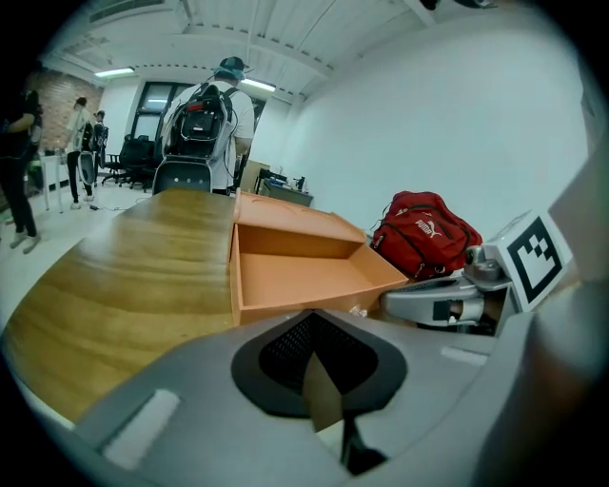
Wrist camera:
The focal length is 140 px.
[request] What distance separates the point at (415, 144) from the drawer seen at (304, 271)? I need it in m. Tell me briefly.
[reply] The 3D distance between the point at (415, 144) and the drawer seen at (304, 271) comes to 0.950 m.
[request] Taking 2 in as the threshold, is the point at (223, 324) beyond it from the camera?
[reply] yes
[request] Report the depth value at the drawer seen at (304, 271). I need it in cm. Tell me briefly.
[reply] From the lens, the drawer seen at (304, 271) is about 21.6 cm away.
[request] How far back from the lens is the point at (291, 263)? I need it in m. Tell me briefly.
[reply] From the lens, the point at (291, 263) is about 0.221 m away.
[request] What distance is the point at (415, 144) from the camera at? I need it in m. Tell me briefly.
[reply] Seen from the camera, the point at (415, 144) lies at a depth of 0.607 m.
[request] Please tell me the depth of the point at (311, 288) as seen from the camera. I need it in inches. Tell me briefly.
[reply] The range from the camera to the point at (311, 288) is 7.4 in.
